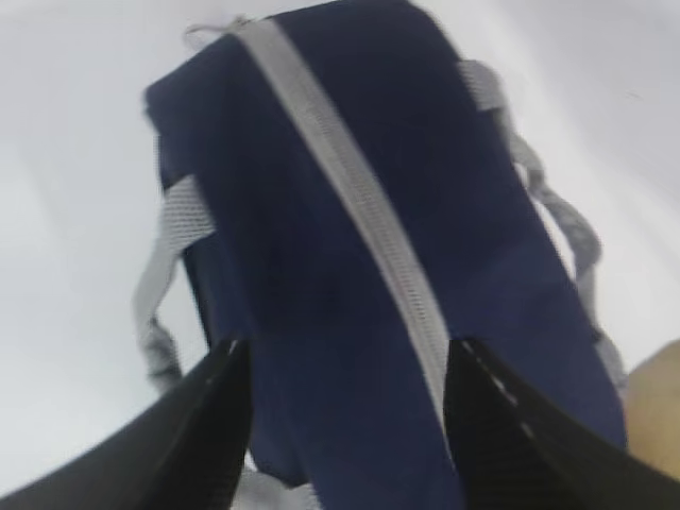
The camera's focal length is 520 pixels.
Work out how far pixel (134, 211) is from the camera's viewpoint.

About 37.4 cm

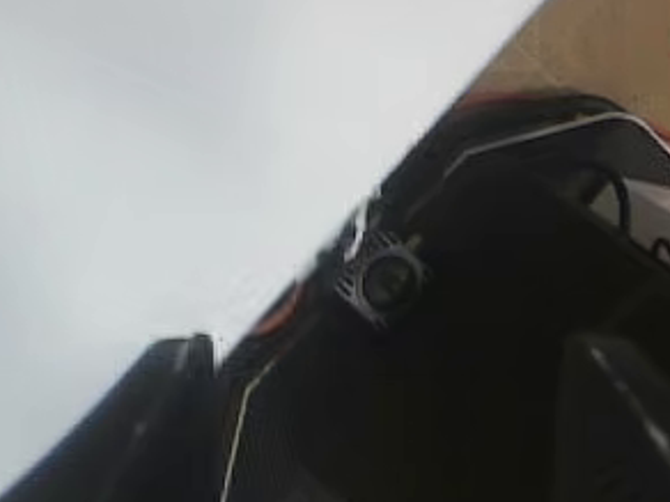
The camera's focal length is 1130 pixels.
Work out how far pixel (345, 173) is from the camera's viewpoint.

About 28.9 cm

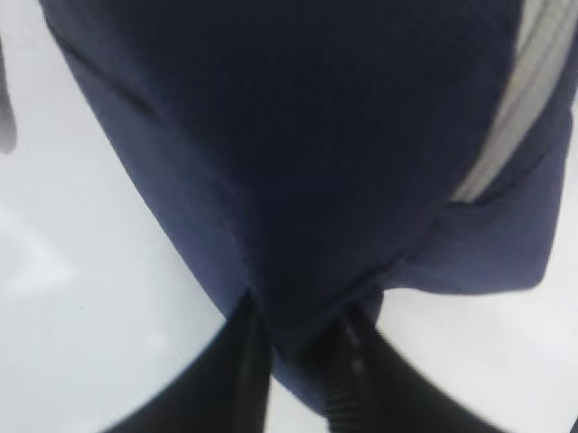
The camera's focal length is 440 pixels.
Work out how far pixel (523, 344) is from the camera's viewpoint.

About 25.3 cm

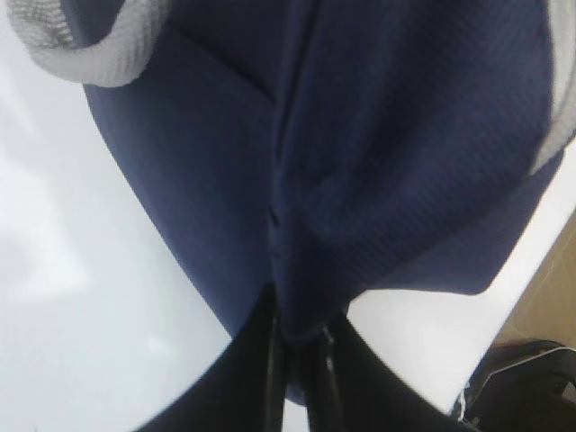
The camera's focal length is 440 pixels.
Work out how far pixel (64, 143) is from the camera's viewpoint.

About 30.8 cm

